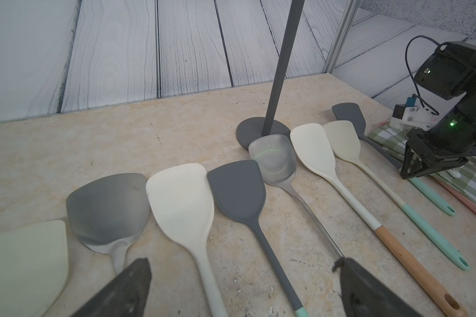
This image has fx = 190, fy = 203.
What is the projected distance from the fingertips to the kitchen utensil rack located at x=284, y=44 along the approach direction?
31.2 centimeters
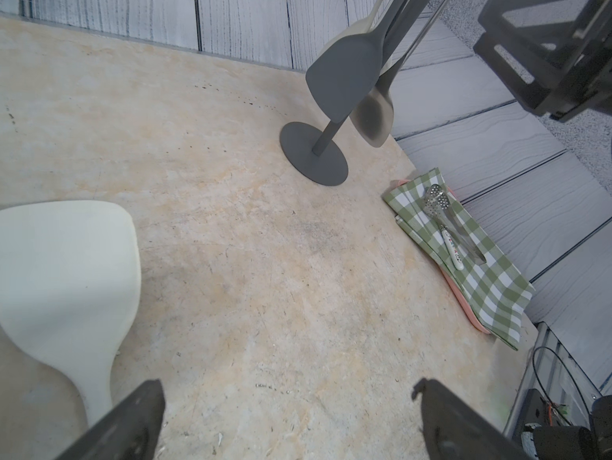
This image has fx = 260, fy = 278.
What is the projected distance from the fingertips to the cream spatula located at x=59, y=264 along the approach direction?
11.3 centimeters
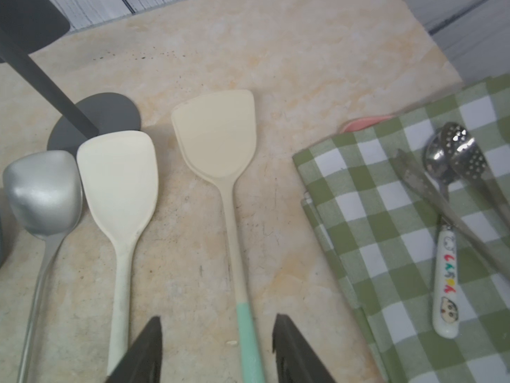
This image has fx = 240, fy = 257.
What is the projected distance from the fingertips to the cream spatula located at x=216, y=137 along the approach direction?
20.9 centimeters
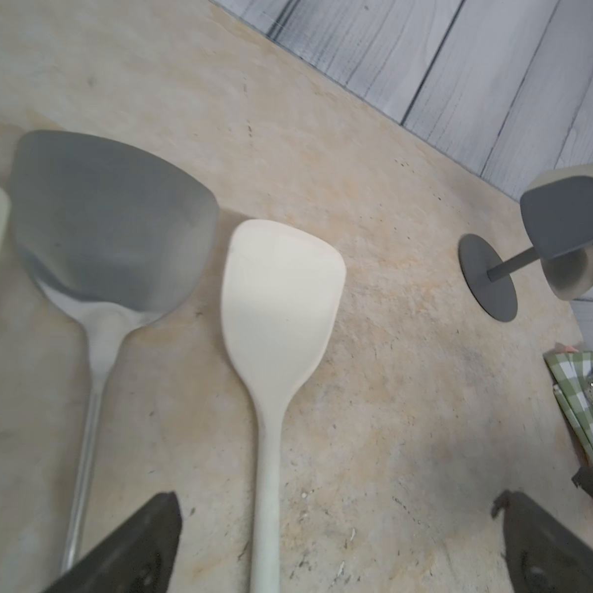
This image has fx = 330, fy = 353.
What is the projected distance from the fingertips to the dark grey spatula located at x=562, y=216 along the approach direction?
32.0 centimeters
